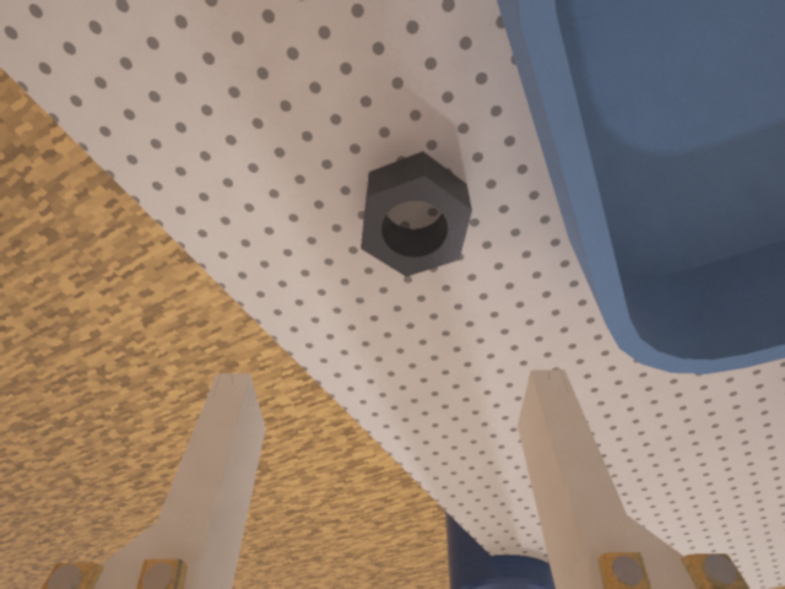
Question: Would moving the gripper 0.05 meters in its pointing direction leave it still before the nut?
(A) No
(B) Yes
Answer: (B) Yes

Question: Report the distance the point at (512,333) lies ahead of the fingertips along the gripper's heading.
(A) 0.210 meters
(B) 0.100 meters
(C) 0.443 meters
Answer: (B) 0.100 meters

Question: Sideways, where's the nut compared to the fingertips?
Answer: right by 0.010 meters

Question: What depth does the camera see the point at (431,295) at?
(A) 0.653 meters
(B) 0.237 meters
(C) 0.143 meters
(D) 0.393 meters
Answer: (B) 0.237 meters

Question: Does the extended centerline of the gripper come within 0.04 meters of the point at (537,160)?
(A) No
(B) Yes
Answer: (A) No

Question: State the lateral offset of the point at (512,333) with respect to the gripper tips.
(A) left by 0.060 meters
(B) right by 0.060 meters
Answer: (B) right by 0.060 meters

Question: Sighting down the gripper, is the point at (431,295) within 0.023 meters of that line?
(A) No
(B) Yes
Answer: (A) No

